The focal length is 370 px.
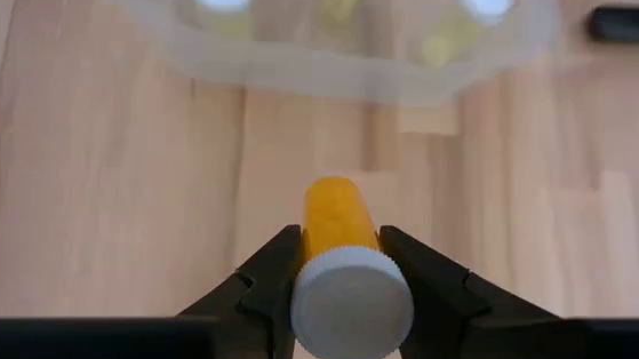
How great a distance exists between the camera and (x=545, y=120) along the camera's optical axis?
0.249 metres

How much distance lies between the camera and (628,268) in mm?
236

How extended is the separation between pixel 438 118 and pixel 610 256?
13.8cm

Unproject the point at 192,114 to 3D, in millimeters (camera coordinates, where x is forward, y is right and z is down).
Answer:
(215, -74, -38)

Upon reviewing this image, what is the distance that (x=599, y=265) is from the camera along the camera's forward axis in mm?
234

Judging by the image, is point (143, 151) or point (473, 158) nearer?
point (143, 151)

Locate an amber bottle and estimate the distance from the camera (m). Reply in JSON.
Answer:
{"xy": [344, 268], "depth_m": 0.076}

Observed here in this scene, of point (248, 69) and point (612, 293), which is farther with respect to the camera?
point (612, 293)

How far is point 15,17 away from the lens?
21.2 centimetres

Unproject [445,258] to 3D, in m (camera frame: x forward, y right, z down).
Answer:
(0.083, 0.028, 0.018)

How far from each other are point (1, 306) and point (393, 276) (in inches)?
8.25

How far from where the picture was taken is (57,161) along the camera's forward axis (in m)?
0.199

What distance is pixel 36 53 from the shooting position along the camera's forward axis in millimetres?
209

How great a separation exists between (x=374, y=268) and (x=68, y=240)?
0.186 meters

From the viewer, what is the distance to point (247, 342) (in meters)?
0.047

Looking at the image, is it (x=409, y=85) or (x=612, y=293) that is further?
(x=612, y=293)

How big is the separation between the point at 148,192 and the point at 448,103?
7.51 inches

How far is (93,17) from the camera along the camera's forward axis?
21.9 centimetres
